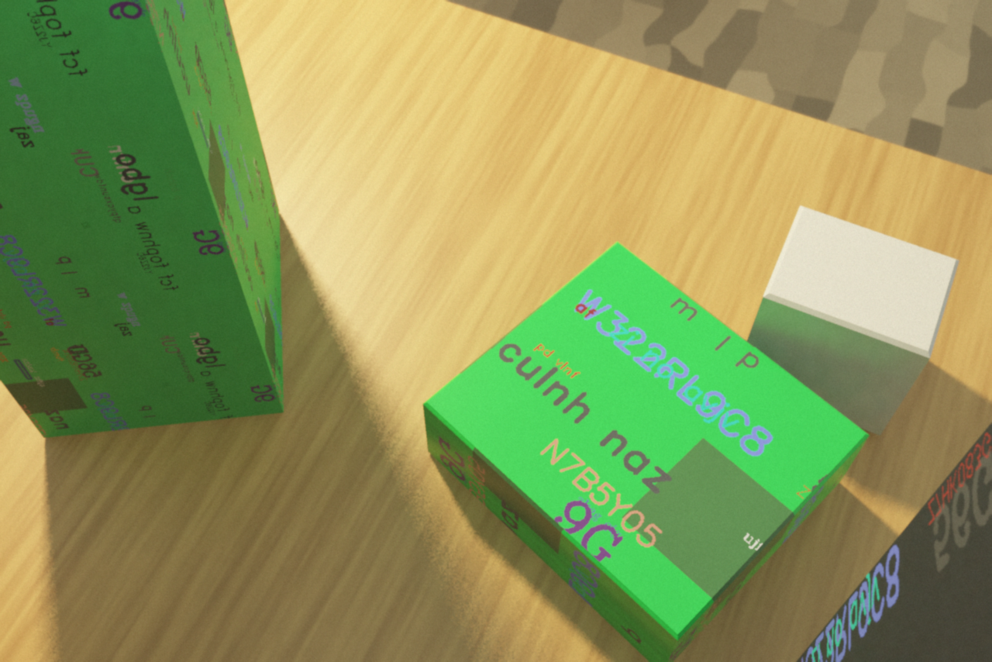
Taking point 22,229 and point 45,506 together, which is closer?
point 22,229

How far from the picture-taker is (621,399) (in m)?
0.27

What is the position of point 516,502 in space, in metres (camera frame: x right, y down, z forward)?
(0.005, 0.040, 0.261)

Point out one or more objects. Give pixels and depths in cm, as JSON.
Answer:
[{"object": "block", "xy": [852, 315], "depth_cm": 26.4}]

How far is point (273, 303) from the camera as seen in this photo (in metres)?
0.30

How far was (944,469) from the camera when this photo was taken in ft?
0.94

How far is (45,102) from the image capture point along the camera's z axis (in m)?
0.19

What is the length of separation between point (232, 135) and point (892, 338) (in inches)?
6.34

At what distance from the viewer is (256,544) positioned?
0.28 meters

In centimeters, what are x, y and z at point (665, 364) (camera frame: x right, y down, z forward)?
(4.2, 0.8, 27.3)

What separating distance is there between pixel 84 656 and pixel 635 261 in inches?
6.54

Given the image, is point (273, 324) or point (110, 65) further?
point (273, 324)

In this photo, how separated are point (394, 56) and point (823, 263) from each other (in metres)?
0.17

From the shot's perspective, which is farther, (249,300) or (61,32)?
(249,300)

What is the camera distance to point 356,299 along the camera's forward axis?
31.6cm

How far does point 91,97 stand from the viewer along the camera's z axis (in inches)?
7.61

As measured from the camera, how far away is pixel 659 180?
340 millimetres

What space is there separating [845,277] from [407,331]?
0.12m
